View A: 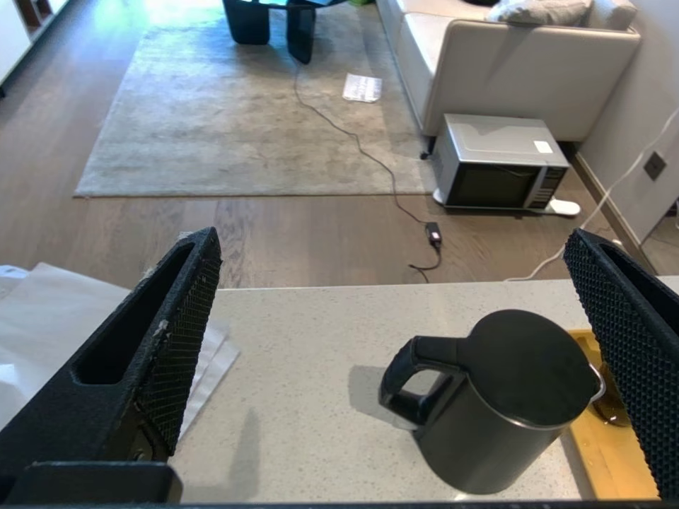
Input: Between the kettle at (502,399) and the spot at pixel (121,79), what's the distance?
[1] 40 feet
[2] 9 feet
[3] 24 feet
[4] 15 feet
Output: 2
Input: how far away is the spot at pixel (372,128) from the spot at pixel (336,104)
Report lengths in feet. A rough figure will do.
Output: 1 foot
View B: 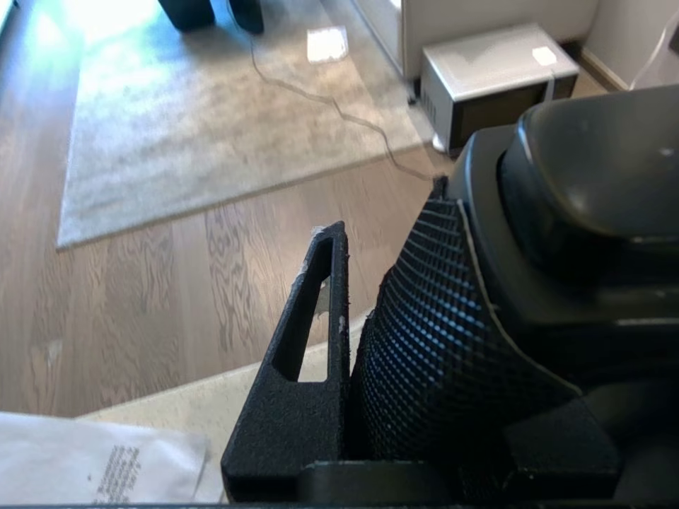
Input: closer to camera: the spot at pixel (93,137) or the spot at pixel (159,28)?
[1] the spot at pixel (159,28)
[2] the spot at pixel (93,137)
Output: 2
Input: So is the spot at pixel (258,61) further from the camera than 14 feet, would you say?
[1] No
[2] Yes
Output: 1
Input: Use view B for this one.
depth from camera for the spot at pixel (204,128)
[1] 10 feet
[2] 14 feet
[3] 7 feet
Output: 3
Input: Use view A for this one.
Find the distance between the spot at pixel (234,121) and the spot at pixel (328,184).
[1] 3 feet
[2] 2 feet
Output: 2
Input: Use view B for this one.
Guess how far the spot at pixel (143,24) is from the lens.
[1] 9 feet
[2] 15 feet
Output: 1
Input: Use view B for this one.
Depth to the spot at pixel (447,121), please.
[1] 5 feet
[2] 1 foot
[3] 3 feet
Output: 1
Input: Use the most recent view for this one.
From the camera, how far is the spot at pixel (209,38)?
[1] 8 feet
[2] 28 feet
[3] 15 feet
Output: 1
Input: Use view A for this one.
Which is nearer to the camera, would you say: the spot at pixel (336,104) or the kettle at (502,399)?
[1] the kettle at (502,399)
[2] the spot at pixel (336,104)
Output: 1
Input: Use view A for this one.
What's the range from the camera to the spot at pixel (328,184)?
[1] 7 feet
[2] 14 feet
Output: 1
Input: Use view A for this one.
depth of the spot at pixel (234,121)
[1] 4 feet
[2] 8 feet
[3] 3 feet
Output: 2
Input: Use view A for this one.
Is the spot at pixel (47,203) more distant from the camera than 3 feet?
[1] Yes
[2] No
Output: 1
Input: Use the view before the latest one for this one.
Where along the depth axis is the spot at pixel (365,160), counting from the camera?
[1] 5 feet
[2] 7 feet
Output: 2
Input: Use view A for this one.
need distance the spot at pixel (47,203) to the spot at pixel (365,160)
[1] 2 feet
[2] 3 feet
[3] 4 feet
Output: 3
